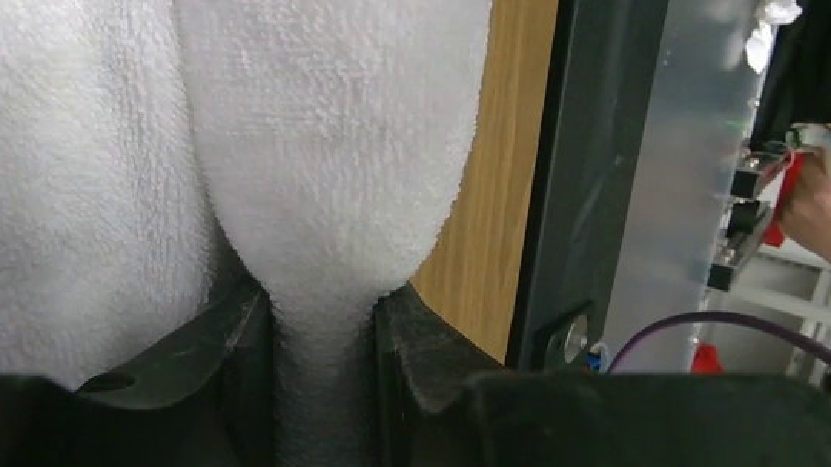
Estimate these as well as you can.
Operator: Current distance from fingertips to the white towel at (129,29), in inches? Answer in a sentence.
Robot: The fingertips are 2.8in from the white towel at (129,29).
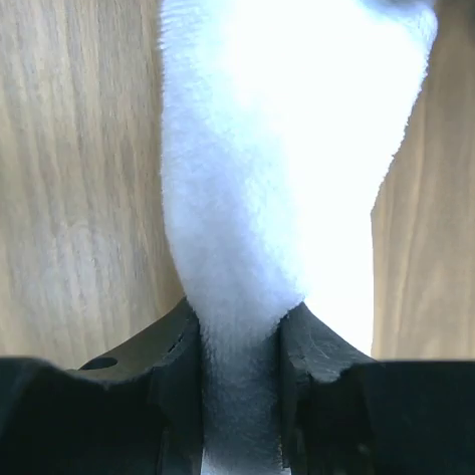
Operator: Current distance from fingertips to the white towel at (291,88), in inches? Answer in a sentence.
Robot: The fingertips are 2.9in from the white towel at (291,88).
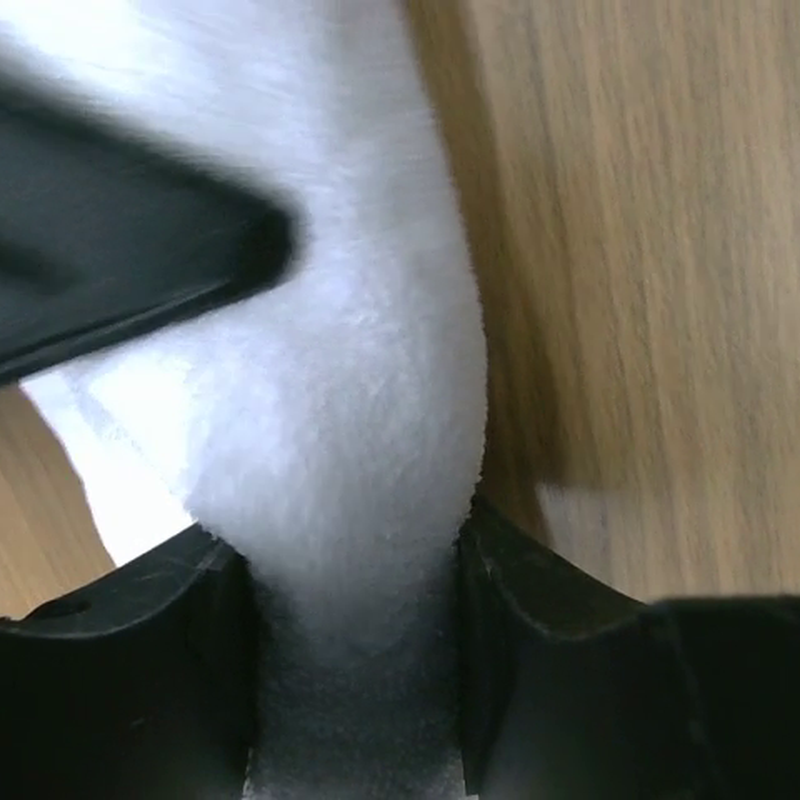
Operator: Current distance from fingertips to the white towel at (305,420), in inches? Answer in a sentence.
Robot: The fingertips are 1.9in from the white towel at (305,420).
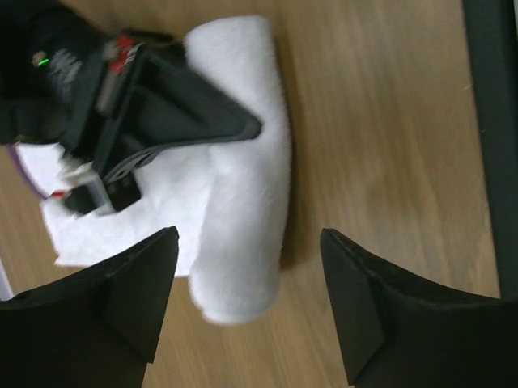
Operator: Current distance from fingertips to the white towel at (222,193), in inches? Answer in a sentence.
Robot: The fingertips are 2.4in from the white towel at (222,193).
